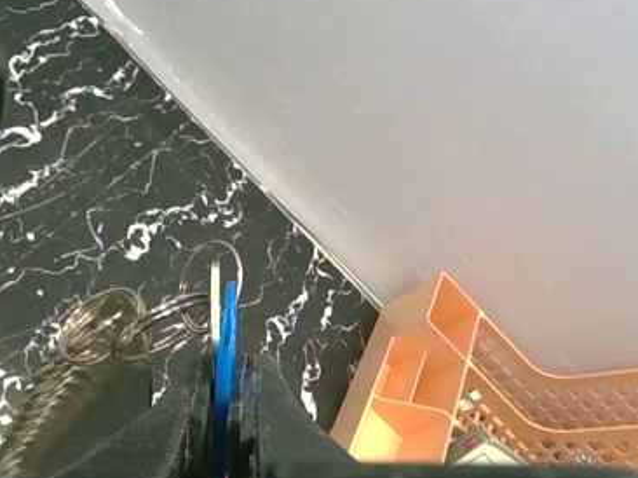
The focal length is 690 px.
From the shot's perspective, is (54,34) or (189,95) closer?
(54,34)

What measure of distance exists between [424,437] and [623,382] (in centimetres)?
24.7

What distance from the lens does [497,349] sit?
2.490 ft

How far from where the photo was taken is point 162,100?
70.7cm

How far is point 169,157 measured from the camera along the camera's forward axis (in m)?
0.673

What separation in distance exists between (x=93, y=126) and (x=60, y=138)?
0.134ft

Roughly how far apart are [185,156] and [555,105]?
1.146ft

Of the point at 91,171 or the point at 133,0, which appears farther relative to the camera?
the point at 133,0

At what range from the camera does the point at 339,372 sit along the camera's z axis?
0.684 m

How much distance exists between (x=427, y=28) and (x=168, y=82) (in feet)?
0.889

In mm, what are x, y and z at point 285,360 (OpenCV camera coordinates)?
(-33, 115, 644)

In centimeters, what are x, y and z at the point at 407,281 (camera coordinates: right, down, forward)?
(9.7, 4.9, 78.0)

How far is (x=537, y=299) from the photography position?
0.740 metres

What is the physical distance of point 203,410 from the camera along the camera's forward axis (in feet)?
0.359

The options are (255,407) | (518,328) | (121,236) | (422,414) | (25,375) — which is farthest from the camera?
(518,328)

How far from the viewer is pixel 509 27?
618 millimetres

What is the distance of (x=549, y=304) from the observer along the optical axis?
2.426 ft
